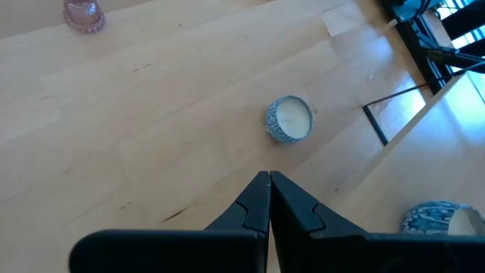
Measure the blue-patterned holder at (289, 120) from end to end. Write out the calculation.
Real size: about 6.3 cm
Opposite edges: (289, 95), (289, 143)
Apparent size = 143 - 95 = 48 px
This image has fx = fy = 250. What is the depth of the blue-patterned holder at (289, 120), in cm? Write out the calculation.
Depth = focal length * real size / apparent size = 250 * 6.3 / 48 = 32.8 cm
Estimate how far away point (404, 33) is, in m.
0.505
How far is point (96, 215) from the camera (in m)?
0.241
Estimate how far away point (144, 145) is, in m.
0.271
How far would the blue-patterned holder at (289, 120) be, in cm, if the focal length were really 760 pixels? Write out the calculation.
Depth = focal length * real size / apparent size = 760 * 6.3 / 48 = 99.8 cm
